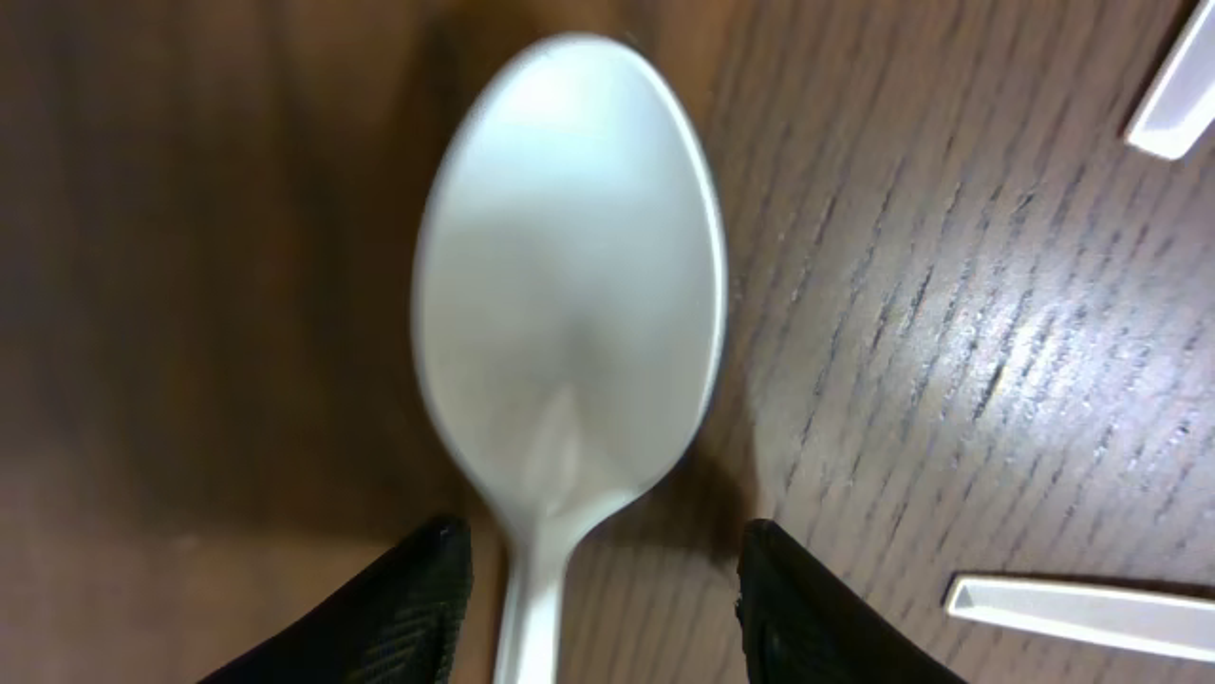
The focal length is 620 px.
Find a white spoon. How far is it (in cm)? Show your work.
Location: (572, 268)
Endpoints: (416, 360), (716, 360)
Size in pixels = 716 - 416 = 300 px
Physical size ~ 4.1 cm
Depth = focal length * physical size / size in pixels = 620 * 4.1 / 300 = 8.5 cm
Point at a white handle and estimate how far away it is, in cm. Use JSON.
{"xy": [1141, 620], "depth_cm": 10.0}
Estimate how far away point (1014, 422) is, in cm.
8.9
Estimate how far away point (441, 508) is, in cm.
9.7
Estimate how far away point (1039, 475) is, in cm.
9.2
